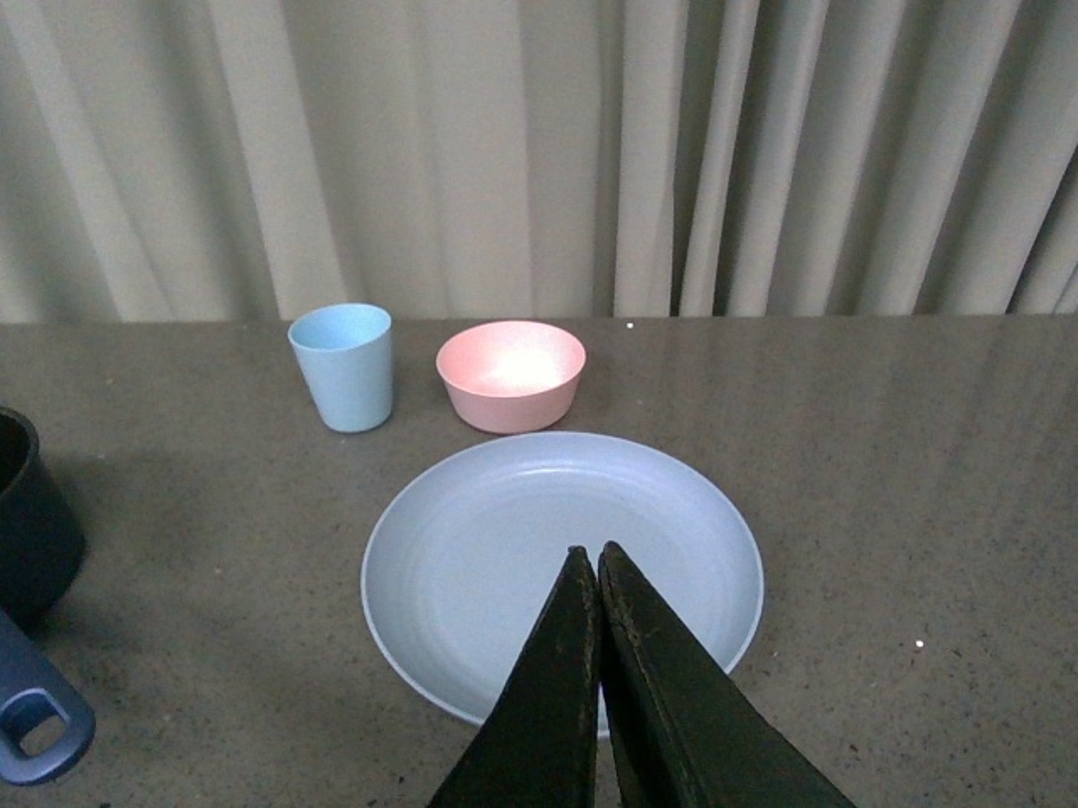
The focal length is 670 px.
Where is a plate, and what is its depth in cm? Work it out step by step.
Pixel: (465, 551)
Edges: (365, 608), (747, 526)
Apparent size = √((747 − 365)² + (608 − 526)²) = 391 px
Actual size ≈ 22.4 cm
Distance = focal length × actual size ÷ apparent size = 670 × 22.4 ÷ 391 = 38.4 cm
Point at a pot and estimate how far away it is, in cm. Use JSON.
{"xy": [42, 542], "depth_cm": 38.1}
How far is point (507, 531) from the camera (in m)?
0.431
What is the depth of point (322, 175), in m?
0.608
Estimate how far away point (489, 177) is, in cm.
61.2
